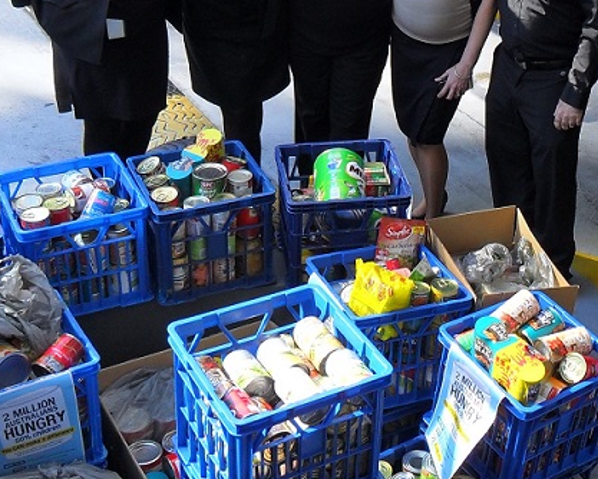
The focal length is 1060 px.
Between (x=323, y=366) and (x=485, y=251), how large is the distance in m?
1.26

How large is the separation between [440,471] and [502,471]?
182mm

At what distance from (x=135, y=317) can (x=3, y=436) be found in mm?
906

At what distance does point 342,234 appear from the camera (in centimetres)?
378

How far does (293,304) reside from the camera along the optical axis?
3388mm

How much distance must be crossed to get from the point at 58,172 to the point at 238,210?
70 centimetres

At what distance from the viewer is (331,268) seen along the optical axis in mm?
3827

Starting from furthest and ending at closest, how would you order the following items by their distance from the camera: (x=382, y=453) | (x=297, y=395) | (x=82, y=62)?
(x=82, y=62), (x=382, y=453), (x=297, y=395)

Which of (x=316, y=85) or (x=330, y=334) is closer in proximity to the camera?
(x=330, y=334)

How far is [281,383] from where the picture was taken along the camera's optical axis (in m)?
2.88

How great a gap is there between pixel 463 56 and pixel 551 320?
135 centimetres

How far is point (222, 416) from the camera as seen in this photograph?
106 inches

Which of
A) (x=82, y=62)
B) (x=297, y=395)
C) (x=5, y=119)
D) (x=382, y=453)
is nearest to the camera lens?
(x=297, y=395)

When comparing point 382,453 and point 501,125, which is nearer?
point 382,453

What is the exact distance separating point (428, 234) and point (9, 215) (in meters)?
1.44

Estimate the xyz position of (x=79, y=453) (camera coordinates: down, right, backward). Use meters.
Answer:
(0.61, -0.63, -3.11)

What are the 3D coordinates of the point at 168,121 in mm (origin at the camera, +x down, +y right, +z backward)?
(-647, -712, -5779)

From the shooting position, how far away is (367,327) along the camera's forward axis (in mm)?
3272

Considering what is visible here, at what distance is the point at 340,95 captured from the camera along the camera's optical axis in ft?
14.3

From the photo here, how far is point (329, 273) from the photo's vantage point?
12.4 ft

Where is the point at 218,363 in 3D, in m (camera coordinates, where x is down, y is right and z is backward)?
(0.34, -0.22, -2.98)

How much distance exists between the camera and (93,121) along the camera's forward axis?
4.35 m
